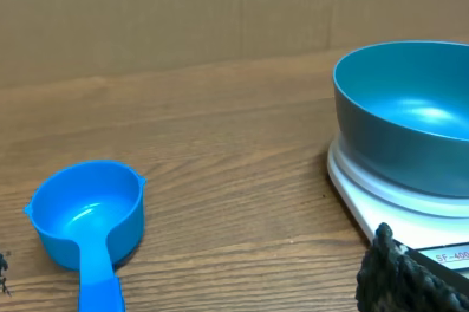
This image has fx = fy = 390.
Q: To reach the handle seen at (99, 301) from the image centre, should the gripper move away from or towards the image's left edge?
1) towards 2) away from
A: 1) towards
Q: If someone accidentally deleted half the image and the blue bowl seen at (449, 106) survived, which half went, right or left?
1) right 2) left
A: 2) left
